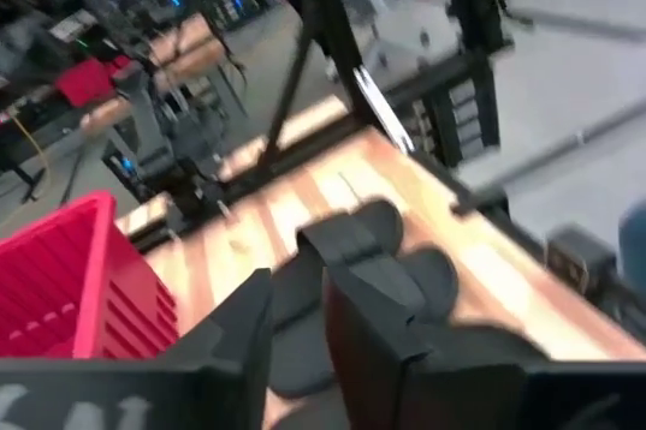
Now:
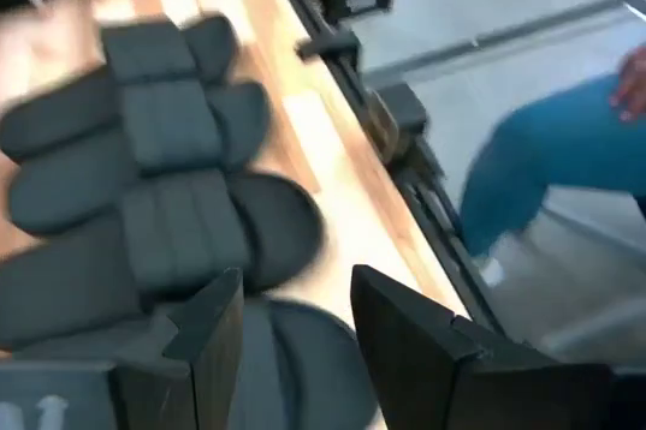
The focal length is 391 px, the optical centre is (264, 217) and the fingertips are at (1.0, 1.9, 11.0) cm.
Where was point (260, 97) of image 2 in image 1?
[444, 259]
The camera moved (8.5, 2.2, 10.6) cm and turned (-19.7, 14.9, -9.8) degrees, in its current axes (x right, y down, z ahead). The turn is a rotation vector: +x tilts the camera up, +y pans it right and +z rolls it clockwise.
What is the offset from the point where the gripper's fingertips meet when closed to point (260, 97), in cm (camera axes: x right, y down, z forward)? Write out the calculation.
In image 1: (444, 259)
Lens distortion: small
With the camera's turn undone = (444, 259) rotated by (19.7, -14.9, 9.8) degrees = (335, 145)
Shift in x = 335 − 260 = 75 px
Pixels from centre = 335 − 264 = 71 px
Depth = (focal length × move right − pixels from centre × move ahead) / shift = (391 × 8.5 − 71 × 10.6) / 75 = (3323.5 − 752.6) / 75 = 2570.9 / 75 = 34.3 cm
Right of the camera = (x − centre x) × depth / focal length = (260 − 264) × 34.3 / 391 = -0.4 cm
Down from the camera = (y − centre y) × depth / focal length = (97 − 217) × 34.3 / 391 = -10.5 cm
From the fingertips = (right, down, depth) − fingertips = (-0.4, -10.5, 34.3) − (1.0, 1.9, 11.0) = (-1.4, -12.4, 23.3) cm
Would the fingertips close on that exact spot? no
